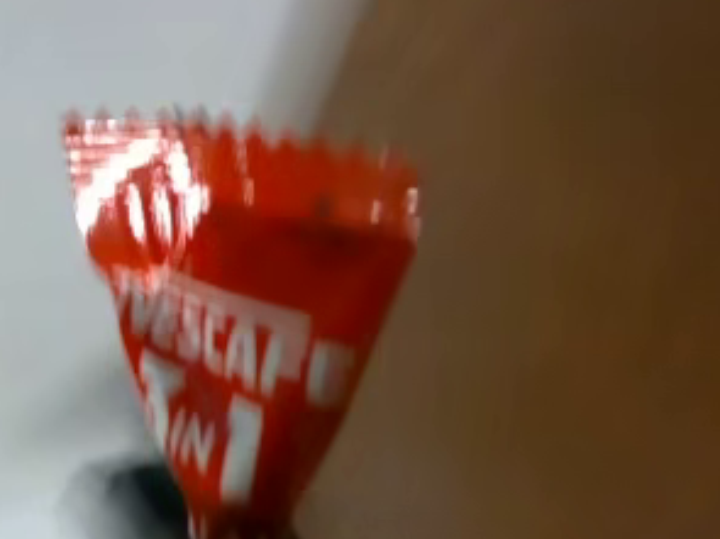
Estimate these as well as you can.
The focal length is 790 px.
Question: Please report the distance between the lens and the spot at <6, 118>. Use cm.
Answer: 40.6 centimeters

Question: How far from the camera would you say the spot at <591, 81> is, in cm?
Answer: 27.5 centimeters

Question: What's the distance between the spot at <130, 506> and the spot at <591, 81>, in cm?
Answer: 46.2 centimeters

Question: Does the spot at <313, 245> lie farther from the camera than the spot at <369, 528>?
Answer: no

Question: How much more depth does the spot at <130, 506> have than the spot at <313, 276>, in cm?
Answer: 50.2 centimeters

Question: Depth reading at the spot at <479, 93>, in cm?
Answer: 31.8 centimeters

